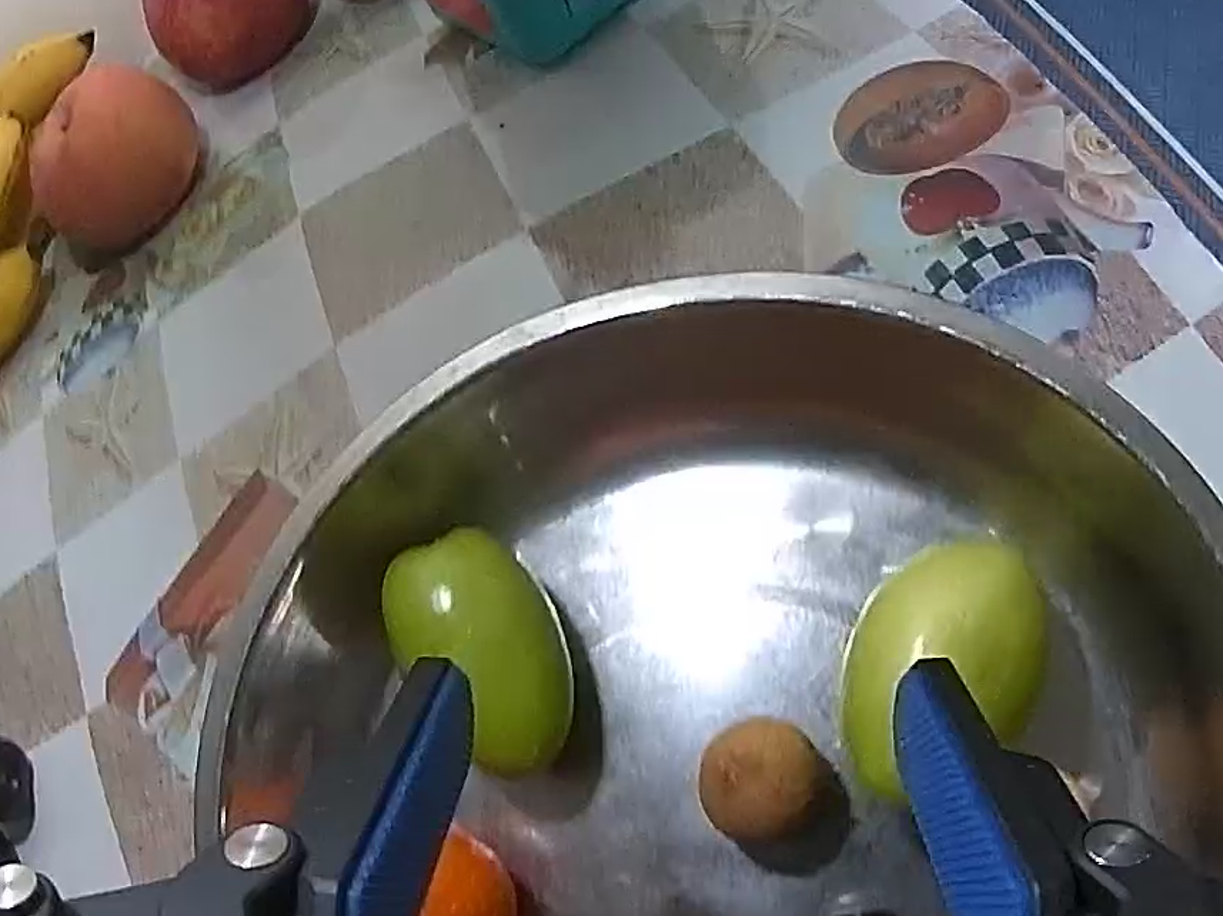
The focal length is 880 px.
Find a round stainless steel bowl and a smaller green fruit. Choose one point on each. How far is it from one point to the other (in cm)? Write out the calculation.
Round stainless steel bowl: pixel (717, 458), depth ≈ 20.0 cm
Smaller green fruit: pixel (463, 601), depth ≈ 17.1 cm
Gap across the image ≈ 6.0 cm
Depth gap = 20.0 - 17.1 = 2.9 cm
Straight-line distance = √(gap across the image² + depth gap²) = √(6.0² + 2.9²) = 6.7 cm
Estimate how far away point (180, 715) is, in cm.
21.4
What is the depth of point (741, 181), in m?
0.231
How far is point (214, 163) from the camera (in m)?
0.298
